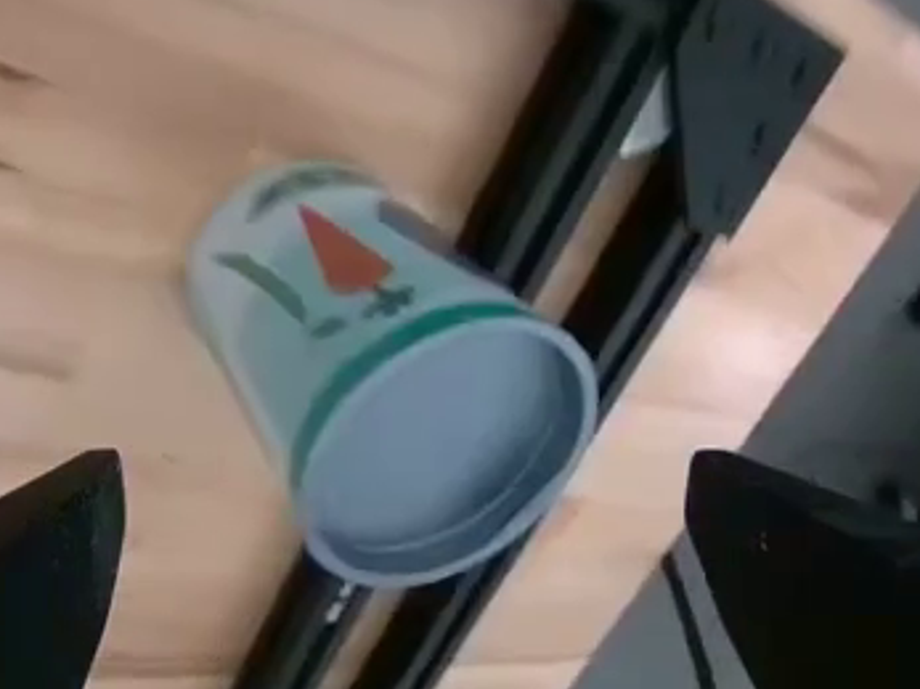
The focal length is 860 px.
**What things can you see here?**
There is a pale cup with a printed design lying on its side, black rails with a dark plate-like bracket, a light wooden surface, and two black gripper fingers.

**After a 2 cm push forward along its pointing axis, is the end effector still shy of the spot at pixel (385, 369)?**
yes

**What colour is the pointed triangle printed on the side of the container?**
Red

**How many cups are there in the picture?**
One

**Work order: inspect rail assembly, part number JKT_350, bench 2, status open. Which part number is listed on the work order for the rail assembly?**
The part number listed is JKT_350.

